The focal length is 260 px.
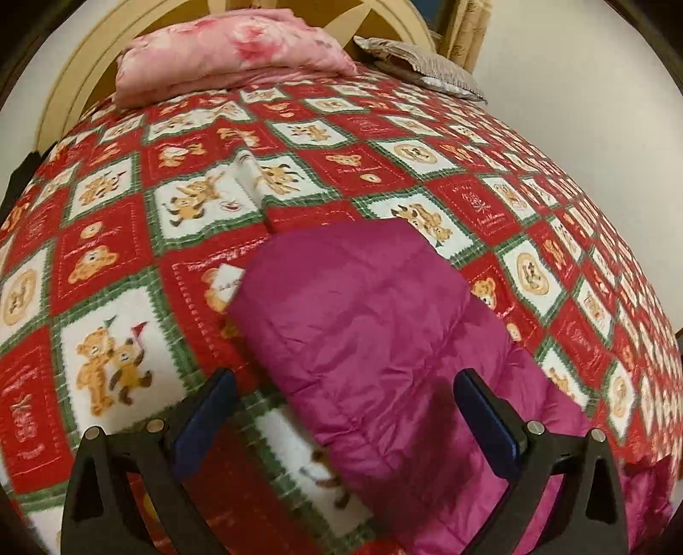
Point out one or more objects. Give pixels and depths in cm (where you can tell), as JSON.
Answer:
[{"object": "pink pillow", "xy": [231, 56]}, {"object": "striped cushion", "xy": [427, 64]}, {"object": "jacket", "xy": [384, 325], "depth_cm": 11.7}]

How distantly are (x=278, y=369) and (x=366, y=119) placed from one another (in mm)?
368

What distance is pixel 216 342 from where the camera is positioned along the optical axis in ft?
0.372

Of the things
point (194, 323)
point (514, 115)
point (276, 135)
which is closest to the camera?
point (194, 323)

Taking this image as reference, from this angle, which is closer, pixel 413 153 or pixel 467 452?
pixel 467 452

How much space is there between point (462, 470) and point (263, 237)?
170 millimetres

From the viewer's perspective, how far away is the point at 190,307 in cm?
11.9

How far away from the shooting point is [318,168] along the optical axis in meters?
0.223

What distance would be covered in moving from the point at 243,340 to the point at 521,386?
160 mm

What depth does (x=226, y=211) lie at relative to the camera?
162mm

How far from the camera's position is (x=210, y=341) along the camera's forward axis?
11.3 centimetres

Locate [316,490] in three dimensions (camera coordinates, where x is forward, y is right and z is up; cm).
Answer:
(8.9, -1.2, -8.3)

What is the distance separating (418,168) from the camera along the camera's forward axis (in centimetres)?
25.9

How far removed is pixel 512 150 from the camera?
49.8cm

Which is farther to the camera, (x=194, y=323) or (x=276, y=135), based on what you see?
(x=276, y=135)

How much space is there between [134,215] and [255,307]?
14.1cm

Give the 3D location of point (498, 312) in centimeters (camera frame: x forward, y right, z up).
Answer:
(18.1, 12.1, -1.5)

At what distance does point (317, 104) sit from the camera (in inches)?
13.22
